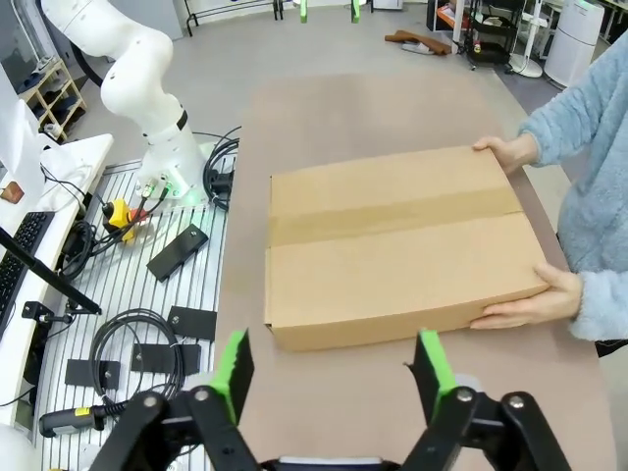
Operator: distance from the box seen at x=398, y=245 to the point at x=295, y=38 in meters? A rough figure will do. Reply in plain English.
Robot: 3.17 meters or so.
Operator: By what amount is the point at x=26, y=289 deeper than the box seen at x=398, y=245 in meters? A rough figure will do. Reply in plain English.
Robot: About 0.24 meters further away.
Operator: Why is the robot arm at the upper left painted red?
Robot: The robot arm at the upper left is white, not red.
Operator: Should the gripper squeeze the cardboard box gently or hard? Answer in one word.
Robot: Gently
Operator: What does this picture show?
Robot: A person in a fuzzy light blue top holds a cardboard box on a table in front of a black and green gripper, with a white robot arm and cables off to the left.
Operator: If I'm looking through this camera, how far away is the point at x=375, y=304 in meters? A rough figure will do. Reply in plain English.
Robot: 0.39 meters or so.
